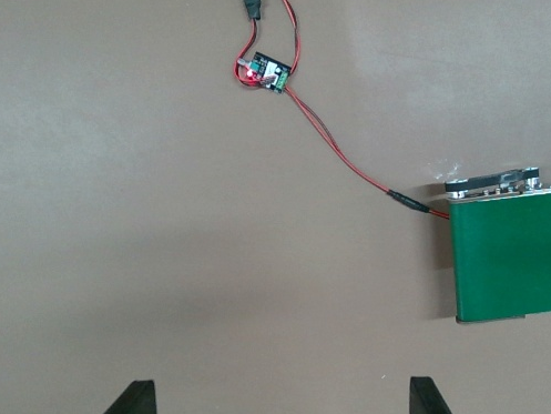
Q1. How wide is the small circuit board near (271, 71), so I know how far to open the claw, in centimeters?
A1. 3.5 centimeters

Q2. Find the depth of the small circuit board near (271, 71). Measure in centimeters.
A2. 53.7 centimeters

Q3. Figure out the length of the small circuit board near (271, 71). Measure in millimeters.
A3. 51 millimeters

